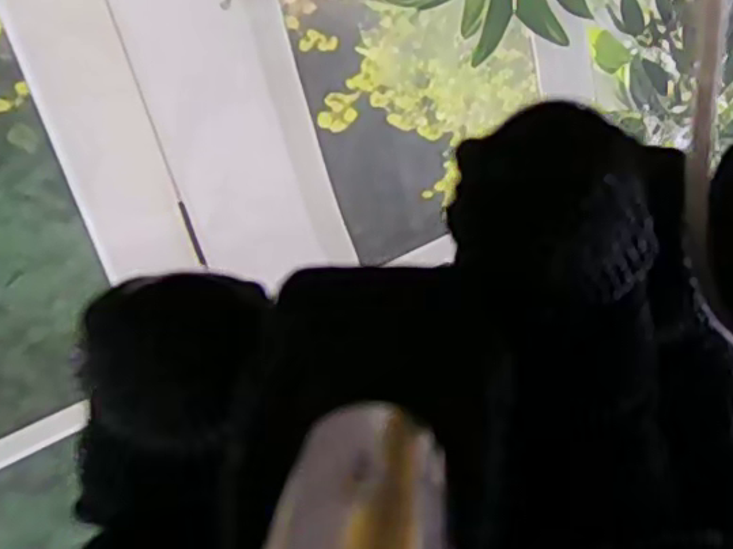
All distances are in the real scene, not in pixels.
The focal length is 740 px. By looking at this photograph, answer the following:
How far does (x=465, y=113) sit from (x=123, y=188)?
0.225 m

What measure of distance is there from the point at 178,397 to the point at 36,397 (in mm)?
382

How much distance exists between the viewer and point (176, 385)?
0.079 metres

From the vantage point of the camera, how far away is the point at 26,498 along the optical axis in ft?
1.433

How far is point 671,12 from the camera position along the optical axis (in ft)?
1.885

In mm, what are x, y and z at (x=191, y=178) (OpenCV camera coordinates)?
(-96, -56, 439)

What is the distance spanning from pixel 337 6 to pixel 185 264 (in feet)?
0.585

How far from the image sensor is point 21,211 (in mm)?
405

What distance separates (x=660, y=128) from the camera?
23.40 inches

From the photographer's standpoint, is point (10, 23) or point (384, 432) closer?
point (384, 432)

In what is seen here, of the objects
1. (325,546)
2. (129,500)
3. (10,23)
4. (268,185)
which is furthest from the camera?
(268,185)

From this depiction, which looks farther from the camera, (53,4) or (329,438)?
(53,4)

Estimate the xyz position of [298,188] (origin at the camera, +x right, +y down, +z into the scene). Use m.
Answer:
(-0.039, -0.054, 0.468)

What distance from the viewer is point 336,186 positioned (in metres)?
0.479

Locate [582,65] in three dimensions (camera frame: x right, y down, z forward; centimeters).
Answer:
(16.8, -16.2, 54.6)

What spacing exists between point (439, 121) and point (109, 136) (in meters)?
0.206

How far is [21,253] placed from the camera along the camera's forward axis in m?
0.410

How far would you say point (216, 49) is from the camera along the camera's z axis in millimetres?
428

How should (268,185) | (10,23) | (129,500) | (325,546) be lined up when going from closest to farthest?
(325,546)
(129,500)
(10,23)
(268,185)

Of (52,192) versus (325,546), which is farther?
(52,192)

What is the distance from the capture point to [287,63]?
1.466 ft

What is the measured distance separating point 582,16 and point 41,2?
363 millimetres
